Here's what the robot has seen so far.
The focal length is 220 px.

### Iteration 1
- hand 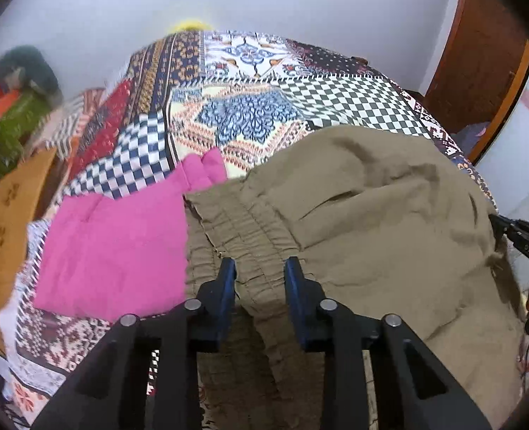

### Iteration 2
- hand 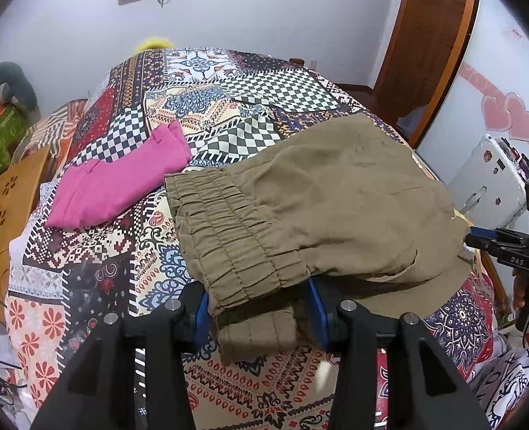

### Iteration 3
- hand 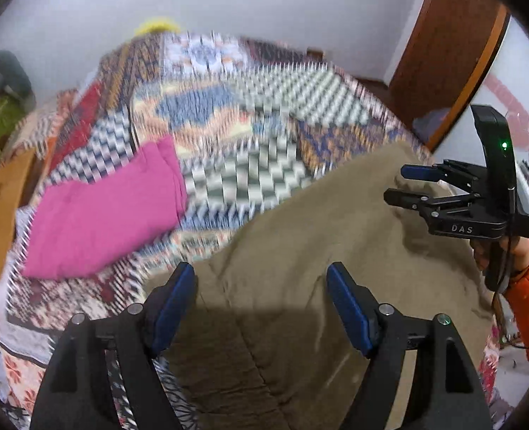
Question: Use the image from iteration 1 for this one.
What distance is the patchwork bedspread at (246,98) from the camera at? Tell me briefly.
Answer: About 25.3 cm.

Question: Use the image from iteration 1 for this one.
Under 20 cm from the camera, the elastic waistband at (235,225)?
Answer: yes


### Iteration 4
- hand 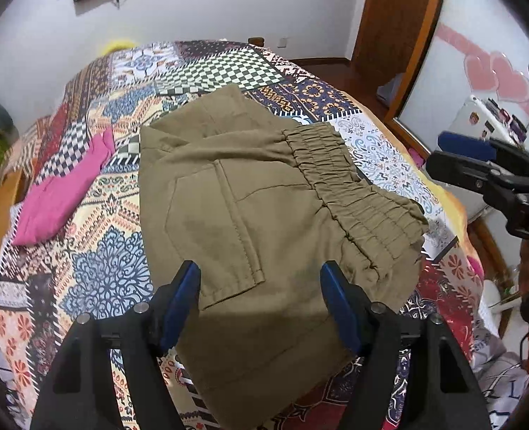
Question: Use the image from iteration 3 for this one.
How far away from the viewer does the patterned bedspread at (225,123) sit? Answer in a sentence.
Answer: That's 26.5 cm.

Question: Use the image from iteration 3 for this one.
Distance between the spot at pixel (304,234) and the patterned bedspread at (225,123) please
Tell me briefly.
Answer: ~18.5 cm

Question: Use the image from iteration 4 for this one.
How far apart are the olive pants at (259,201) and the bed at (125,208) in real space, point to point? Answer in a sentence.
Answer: My estimate is 15.1 cm.

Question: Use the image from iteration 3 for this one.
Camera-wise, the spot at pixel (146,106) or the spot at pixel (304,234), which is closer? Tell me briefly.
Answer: the spot at pixel (304,234)

